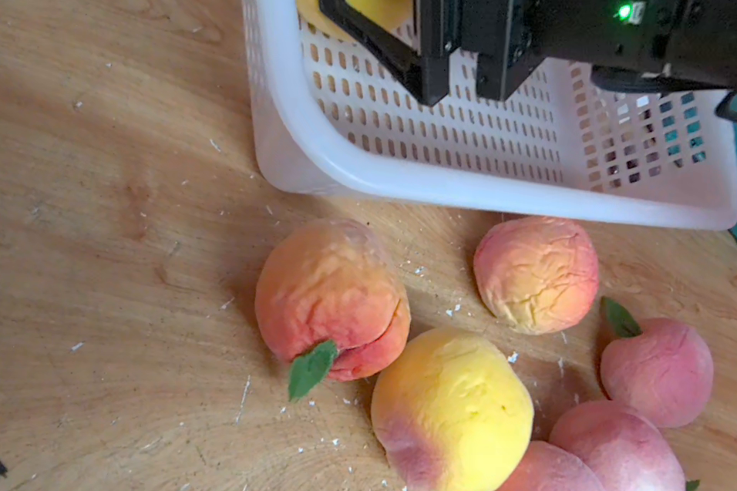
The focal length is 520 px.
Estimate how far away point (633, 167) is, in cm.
39.8
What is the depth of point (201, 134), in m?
0.26
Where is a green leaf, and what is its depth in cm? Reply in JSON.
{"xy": [309, 368], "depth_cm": 22.9}
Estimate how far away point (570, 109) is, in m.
0.42
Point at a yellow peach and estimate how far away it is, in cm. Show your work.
Position in the image: (452, 404)
Opposite edges: (388, 458), (514, 374)
Size in the image = √((514 − 388)² + (458 − 374)²) = 151 px
True size ≈ 7.1 cm
Depth = focal length × true size / size in the image = 520 × 7.1 / 151 = 24.5 cm
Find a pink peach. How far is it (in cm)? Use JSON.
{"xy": [602, 432], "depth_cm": 30.8}
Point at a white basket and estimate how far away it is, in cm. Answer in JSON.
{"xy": [571, 149], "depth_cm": 41.9}
